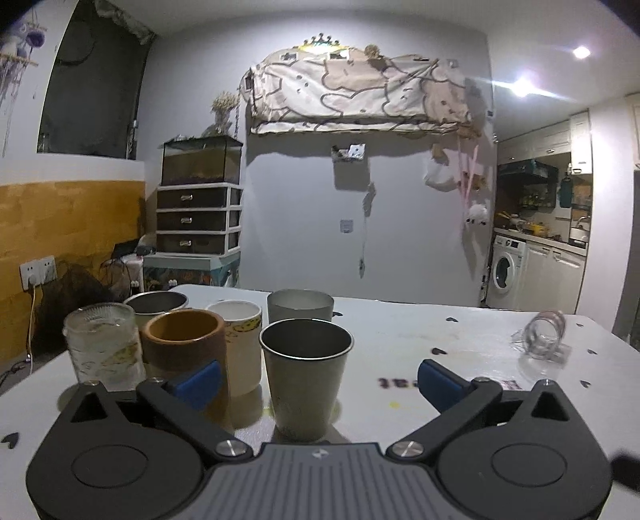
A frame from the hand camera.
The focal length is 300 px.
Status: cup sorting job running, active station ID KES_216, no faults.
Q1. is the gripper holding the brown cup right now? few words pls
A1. No, it's not held

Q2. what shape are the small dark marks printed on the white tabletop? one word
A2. hearts

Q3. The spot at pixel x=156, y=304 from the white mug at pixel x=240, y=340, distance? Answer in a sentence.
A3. The spot at pixel x=156, y=304 and the white mug at pixel x=240, y=340 sit about 4.9 inches from each other.

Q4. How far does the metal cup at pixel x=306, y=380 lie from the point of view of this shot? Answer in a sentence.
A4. The depth of the metal cup at pixel x=306, y=380 is 9.0 inches.

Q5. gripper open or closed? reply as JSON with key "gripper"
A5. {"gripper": "open"}

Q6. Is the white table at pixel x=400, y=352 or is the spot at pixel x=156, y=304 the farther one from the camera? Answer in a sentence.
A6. Of the white table at pixel x=400, y=352 and the spot at pixel x=156, y=304, the more remote from the camera is the white table.

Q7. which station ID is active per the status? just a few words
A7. KES_216

